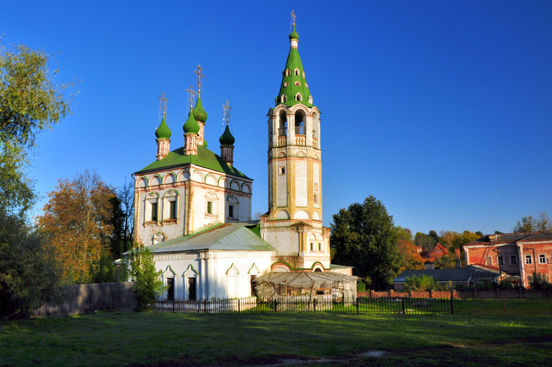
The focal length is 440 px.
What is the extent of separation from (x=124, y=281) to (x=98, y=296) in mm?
2874

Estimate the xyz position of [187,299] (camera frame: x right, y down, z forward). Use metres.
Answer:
(-4.73, 6.18, 23.17)

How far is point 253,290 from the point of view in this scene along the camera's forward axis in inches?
981

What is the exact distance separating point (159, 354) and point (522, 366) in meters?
7.20

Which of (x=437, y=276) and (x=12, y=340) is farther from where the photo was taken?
(x=437, y=276)

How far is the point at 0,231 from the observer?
13.3 metres

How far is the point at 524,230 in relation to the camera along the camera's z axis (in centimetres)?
5914

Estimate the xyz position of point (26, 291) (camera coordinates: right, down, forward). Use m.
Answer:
(-7.80, 3.39, 13.58)

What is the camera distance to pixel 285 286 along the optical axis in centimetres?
2340

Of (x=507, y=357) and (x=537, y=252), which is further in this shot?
(x=537, y=252)

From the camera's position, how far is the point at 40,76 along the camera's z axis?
14705 millimetres

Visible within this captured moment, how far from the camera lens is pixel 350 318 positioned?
1671 cm

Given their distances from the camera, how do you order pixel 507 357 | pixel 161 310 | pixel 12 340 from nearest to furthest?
pixel 507 357, pixel 12 340, pixel 161 310

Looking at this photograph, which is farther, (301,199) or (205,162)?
(205,162)

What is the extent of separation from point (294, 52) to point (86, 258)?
21.8m

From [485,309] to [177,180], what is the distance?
20175 mm

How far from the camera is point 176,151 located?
109ft

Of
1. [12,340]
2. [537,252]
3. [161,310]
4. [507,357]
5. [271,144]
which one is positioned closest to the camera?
[507,357]

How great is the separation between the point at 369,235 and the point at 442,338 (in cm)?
2771

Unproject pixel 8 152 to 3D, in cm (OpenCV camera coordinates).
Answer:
(-835, -96, 1358)

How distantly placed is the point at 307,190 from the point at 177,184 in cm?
933

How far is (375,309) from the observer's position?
21.3 m

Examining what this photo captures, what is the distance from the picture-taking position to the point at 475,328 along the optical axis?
1339cm
